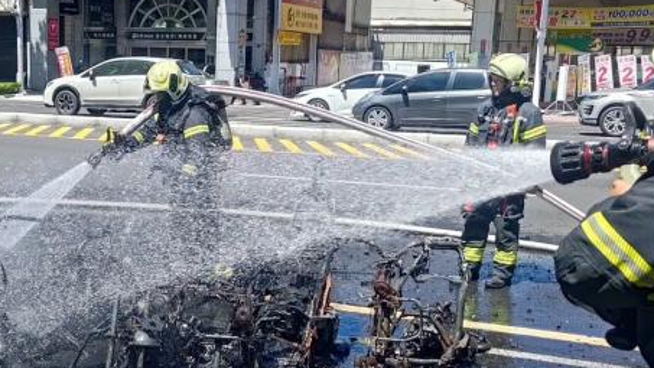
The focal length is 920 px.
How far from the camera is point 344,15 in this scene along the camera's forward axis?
45606 millimetres

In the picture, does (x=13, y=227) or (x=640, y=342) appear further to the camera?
(x=13, y=227)

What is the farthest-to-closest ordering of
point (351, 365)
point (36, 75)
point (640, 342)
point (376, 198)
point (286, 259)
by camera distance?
point (36, 75) → point (376, 198) → point (286, 259) → point (351, 365) → point (640, 342)

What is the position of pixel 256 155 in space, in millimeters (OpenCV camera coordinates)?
(-1203, -484, 15566)

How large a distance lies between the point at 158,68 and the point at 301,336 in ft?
8.93

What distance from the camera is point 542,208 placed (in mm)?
11580

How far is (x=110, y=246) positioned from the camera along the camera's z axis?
6.77 meters

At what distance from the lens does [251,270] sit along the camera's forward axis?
6.13 metres

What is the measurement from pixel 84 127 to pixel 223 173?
42.8 feet

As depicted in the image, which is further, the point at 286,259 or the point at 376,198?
the point at 376,198

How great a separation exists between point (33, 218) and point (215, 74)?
1048 inches

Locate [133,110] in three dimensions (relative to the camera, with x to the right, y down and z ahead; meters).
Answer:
(-4.99, -1.91, 23.49)

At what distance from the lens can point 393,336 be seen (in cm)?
500

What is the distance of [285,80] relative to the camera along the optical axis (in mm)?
35585

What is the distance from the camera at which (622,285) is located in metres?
2.35

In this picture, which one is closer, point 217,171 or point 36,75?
point 217,171

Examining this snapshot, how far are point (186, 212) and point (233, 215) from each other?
1.35 metres

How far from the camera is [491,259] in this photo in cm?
903

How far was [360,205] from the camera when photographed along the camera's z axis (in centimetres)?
1066

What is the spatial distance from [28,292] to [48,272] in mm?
278

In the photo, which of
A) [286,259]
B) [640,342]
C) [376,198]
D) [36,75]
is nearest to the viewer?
[640,342]

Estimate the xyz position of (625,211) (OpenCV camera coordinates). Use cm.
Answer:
(72, 7, 235)

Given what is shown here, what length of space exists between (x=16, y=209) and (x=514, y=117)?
4.56 meters
